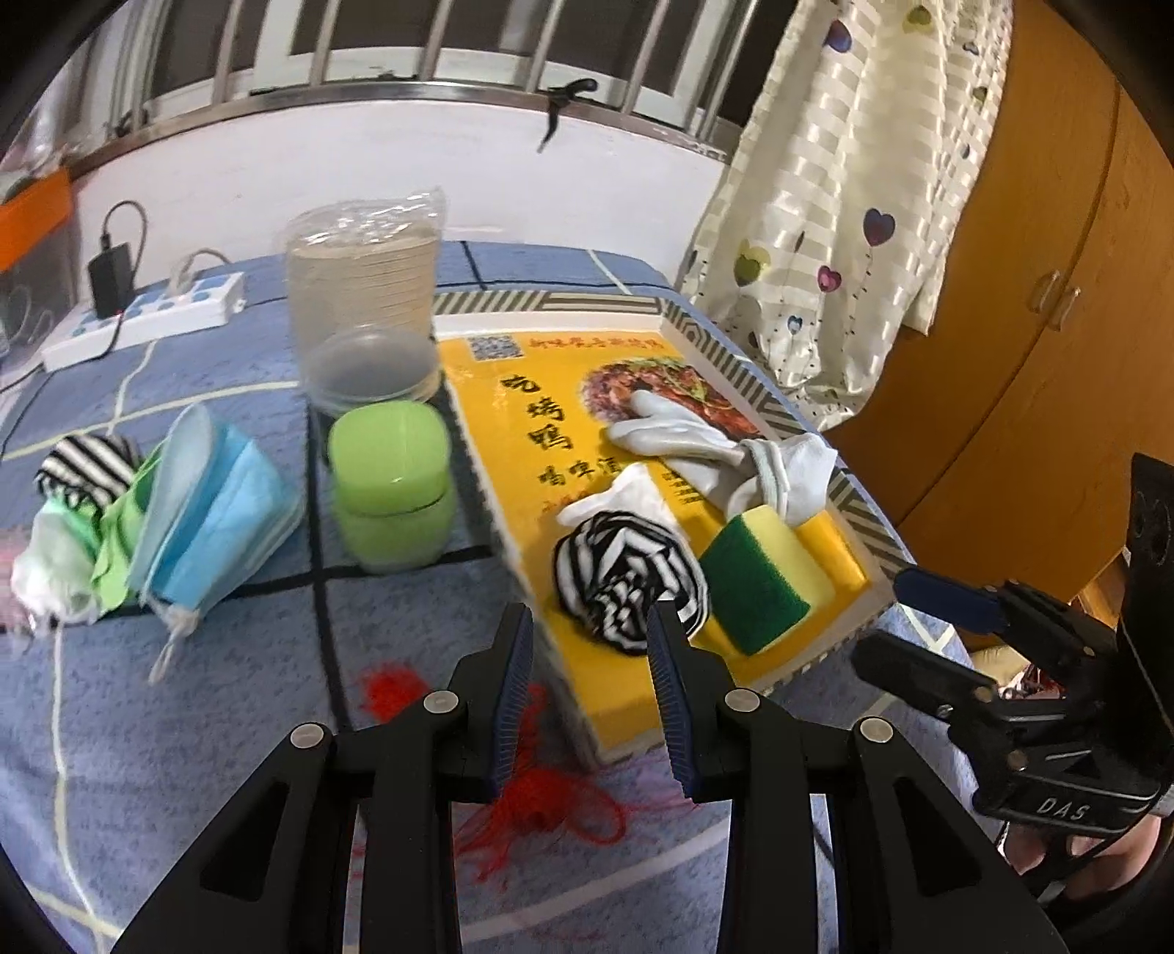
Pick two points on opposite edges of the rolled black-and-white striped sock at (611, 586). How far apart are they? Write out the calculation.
Actual size ~ 6.4 cm
Endpoints: (559, 605), (695, 556)
Size in pixels = sqrt((695 - 559)**2 + (605 - 556)**2) = 145 px
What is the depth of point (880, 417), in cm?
84.3
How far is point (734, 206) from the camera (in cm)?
58.9
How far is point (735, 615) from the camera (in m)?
0.199
